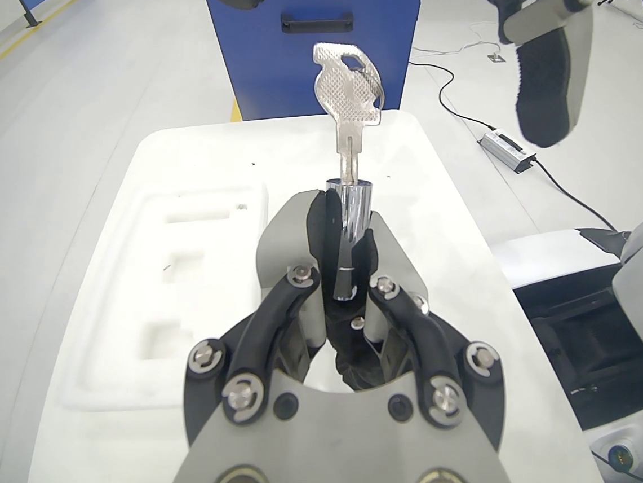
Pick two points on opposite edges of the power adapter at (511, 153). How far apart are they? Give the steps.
Actual size ≈ 29.2 cm
Edge pixels: (484, 134), (530, 166)
Apparent size = sqrt((530 - 484)^2 + (166 - 134)^2) = 56 px
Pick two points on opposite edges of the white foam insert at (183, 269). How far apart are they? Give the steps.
Actual size ≈ 29.4 cm
Edge pixels: (140, 408), (209, 188)
Apparent size = sqrt((209 - 140)^2 + (408 - 188)^2) = 231 px
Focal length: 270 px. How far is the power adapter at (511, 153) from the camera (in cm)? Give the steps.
Depth = focal length * actual size / apparent size = 270 * 29.2 / 56 = 140.8 cm
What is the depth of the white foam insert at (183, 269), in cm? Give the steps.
Depth = focal length * actual size / apparent size = 270 * 29.4 / 231 = 34.4 cm
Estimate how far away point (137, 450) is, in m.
0.25
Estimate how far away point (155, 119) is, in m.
1.57
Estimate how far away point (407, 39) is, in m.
0.57
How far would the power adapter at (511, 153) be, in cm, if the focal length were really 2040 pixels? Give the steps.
Depth = focal length * actual size / apparent size = 2040 * 29.2 / 56 = 1063.7 cm
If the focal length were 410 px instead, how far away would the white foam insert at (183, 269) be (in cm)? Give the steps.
Depth = focal length * actual size / apparent size = 410 * 29.4 / 231 = 52.2 cm
